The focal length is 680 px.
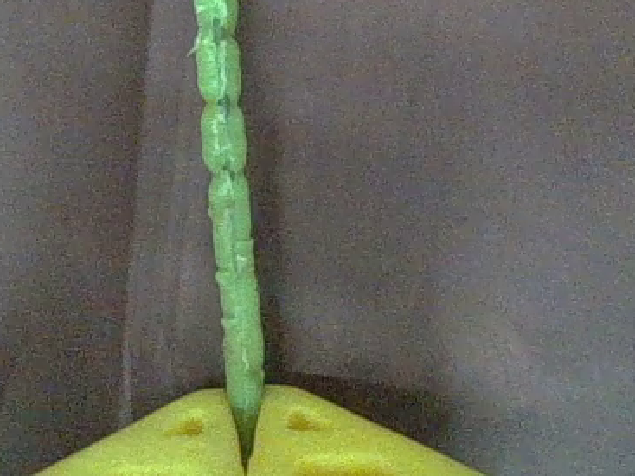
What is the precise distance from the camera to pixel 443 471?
7.3cm

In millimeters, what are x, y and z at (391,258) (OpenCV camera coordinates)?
(11, 3, 101)

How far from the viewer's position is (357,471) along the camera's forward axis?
0.075 m

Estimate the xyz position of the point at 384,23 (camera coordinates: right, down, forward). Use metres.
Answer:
(0.010, -0.032, 0.101)

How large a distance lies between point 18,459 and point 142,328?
0.026m

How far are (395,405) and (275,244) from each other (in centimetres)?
2.9

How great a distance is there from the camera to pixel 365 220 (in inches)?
3.98

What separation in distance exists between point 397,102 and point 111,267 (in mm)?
49

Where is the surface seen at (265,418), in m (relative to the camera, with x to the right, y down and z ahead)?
(-0.006, 0.021, 0.083)

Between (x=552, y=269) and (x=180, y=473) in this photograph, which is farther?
(x=552, y=269)

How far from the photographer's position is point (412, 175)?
0.333 feet

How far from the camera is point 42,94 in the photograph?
0.097 meters

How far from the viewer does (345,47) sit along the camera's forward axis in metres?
0.101

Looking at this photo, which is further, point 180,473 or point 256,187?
point 256,187

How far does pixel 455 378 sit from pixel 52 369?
0.058 m

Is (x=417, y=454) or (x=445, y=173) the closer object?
(x=417, y=454)

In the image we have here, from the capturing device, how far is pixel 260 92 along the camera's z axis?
0.099 m

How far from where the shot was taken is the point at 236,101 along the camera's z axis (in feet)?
0.314

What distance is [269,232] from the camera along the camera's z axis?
100 millimetres

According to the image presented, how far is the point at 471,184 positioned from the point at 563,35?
0.087 feet
